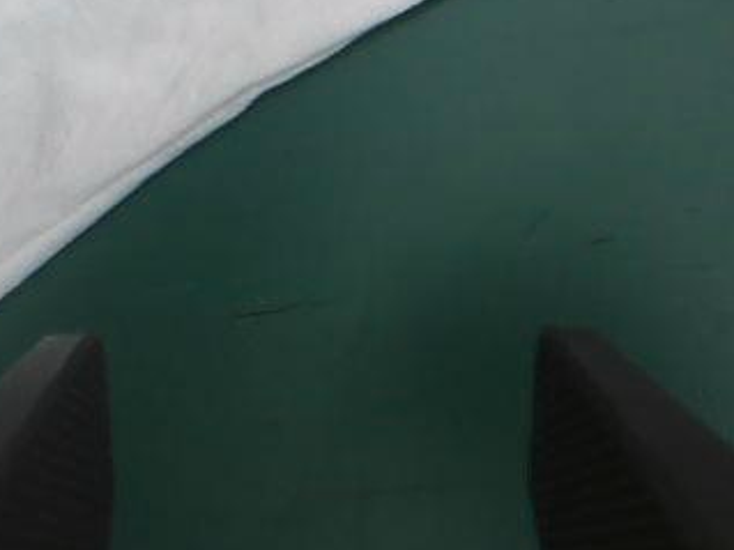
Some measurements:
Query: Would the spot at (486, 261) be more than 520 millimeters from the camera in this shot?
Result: no
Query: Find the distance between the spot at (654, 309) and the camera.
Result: approx. 256 millimeters
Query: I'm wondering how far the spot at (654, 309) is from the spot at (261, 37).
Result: approx. 109 millimeters
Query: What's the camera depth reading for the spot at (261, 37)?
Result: approx. 269 millimeters
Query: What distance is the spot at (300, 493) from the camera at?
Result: approx. 267 millimeters
